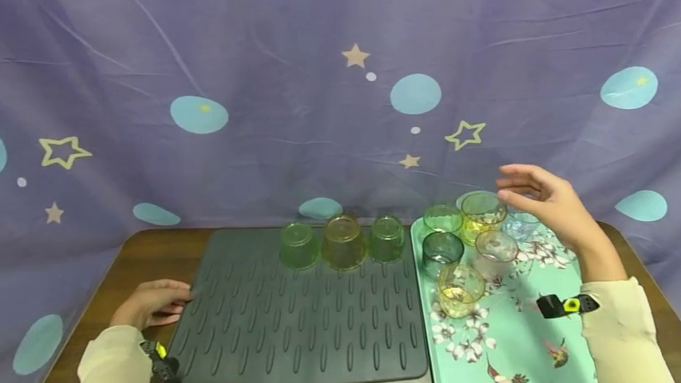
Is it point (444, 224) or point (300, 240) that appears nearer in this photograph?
point (300, 240)

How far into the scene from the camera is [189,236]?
2.562 ft

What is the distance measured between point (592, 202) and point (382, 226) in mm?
436

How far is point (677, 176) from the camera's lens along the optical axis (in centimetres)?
58.5

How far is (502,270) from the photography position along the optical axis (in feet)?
2.259

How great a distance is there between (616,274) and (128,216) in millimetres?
782

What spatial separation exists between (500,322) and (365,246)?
0.267m

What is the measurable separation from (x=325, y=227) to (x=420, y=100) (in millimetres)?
296

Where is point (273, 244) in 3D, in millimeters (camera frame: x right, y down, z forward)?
(-129, 113, 767)

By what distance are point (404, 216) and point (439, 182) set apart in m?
0.146

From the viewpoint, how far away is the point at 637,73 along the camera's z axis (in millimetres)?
496

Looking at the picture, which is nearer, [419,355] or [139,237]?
[419,355]

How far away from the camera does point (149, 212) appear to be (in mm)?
749

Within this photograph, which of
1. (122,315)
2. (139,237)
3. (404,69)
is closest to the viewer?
(404,69)

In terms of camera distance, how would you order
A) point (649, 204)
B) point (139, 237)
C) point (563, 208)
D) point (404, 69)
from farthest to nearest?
point (139, 237)
point (649, 204)
point (404, 69)
point (563, 208)

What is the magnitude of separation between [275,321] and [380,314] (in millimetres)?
172

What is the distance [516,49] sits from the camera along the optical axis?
46.3 cm

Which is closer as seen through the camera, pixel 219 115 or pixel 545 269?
pixel 219 115

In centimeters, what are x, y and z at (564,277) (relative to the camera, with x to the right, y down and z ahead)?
(40.6, 17.4, 67.3)

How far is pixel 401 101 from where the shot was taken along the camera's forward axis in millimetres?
531

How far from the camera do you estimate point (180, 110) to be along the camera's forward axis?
1.692 ft

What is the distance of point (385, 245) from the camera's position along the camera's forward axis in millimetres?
723

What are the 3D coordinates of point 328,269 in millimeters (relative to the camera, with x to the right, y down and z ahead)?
(-20, 157, 716)
